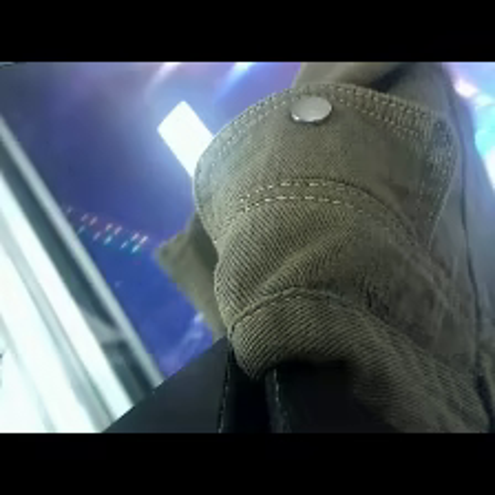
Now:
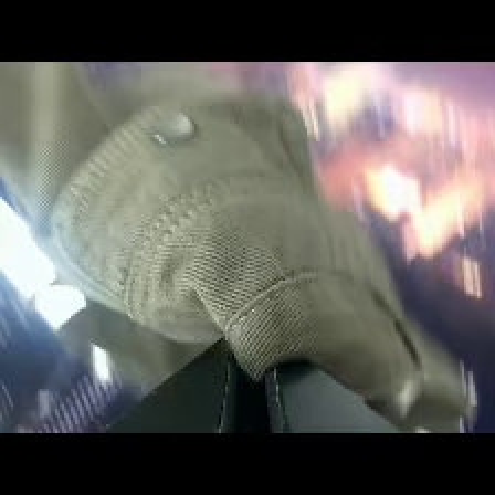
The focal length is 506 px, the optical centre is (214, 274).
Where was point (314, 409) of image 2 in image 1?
on the gripper
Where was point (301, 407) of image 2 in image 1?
on the gripper
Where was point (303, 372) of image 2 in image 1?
on the gripper
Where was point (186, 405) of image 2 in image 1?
on the gripper
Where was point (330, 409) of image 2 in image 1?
on the gripper
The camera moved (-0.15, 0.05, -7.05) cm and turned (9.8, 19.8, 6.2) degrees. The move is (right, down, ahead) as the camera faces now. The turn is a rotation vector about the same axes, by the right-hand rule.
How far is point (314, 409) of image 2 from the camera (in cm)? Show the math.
Same point in image 1: it moves with the camera, so can't triangulate
Depth by eye ≈ 11.0 cm
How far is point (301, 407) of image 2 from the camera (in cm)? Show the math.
Same point in image 1: it moves with the camera, so can't triangulate
Depth by eye ≈ 11.5 cm
